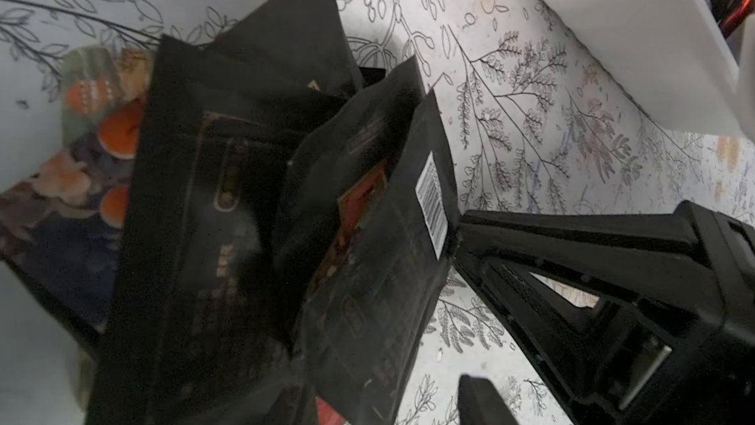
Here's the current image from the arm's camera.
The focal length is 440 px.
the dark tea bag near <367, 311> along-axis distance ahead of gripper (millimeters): 21
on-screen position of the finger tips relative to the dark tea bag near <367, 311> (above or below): below
